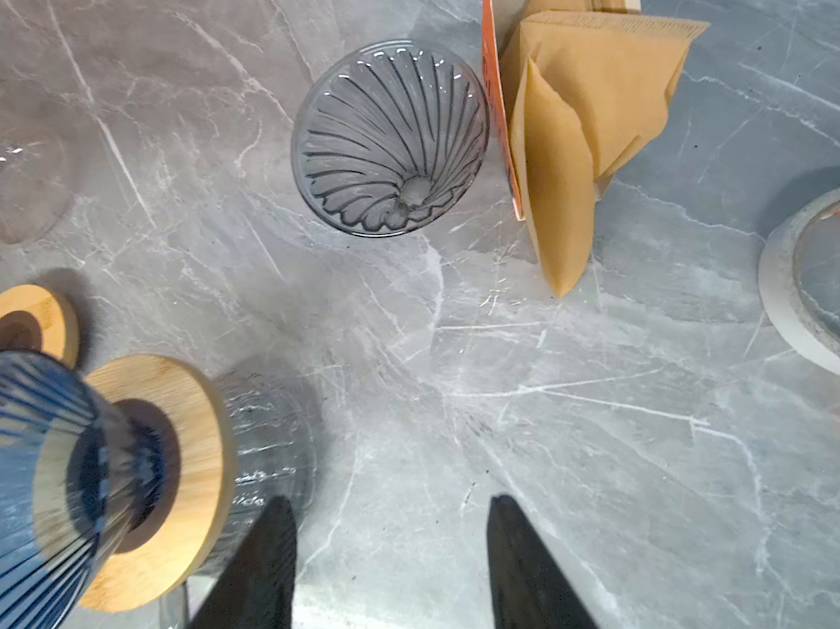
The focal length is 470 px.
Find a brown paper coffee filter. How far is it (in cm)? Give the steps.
Location: (550, 153)
Edges: (531, 61), (578, 281)
Apparent span = √((578 - 531)² + (281 - 61)²) = 225 px
True span ≈ 11.7 cm
Depth = focal length × true span / apparent span = 470 × 11.7 / 225 = 24.4 cm
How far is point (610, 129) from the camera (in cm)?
21.0
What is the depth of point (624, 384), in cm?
26.7
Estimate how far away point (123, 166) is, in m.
0.40
